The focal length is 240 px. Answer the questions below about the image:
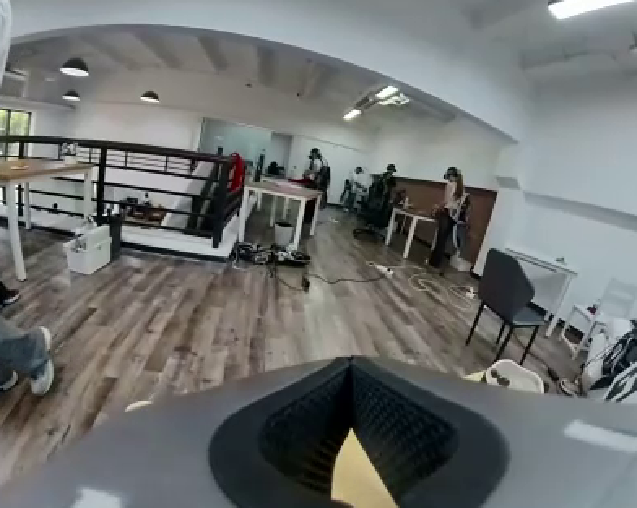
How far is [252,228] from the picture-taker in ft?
12.82

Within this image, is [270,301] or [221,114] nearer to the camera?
[270,301]

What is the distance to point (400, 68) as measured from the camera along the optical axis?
210.1 cm

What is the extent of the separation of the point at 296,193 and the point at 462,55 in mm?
2687

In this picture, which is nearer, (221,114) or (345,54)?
(345,54)

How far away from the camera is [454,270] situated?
148.01 inches

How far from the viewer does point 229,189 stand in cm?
272.7

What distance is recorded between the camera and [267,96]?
481.5 cm

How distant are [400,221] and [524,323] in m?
4.99

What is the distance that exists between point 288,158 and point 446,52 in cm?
404.4

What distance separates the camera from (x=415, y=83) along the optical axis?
2172 millimetres

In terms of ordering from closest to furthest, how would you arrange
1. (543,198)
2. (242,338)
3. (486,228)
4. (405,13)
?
(242,338)
(405,13)
(543,198)
(486,228)

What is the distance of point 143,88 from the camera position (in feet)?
14.18

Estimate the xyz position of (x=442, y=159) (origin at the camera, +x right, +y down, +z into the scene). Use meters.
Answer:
(2.695, -2.073, 4.707)

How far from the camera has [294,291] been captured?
2160mm

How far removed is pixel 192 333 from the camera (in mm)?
1400

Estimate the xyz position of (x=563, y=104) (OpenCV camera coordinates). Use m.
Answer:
(3.232, -2.007, 1.988)

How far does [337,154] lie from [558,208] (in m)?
4.50

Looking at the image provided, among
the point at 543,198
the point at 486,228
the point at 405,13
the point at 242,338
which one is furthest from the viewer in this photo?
the point at 486,228

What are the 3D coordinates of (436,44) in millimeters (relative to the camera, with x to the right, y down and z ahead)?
(1286, -2412, 2045)

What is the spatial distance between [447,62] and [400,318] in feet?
9.57

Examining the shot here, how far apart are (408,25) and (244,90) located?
12.972ft

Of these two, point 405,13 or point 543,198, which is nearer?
point 405,13
